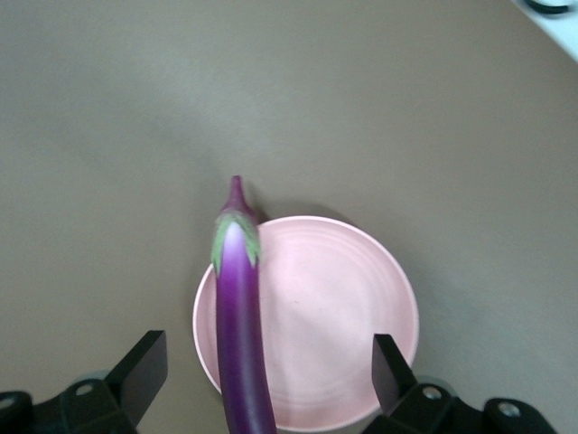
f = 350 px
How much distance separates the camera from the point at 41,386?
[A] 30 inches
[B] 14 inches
[B]
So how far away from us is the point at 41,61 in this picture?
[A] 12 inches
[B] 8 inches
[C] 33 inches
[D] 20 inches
[A]
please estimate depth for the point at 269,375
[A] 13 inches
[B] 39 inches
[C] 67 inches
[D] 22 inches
[A]
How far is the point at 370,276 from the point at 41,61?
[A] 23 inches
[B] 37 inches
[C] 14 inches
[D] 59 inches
[C]
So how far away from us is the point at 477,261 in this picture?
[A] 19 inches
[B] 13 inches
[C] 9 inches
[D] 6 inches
[B]
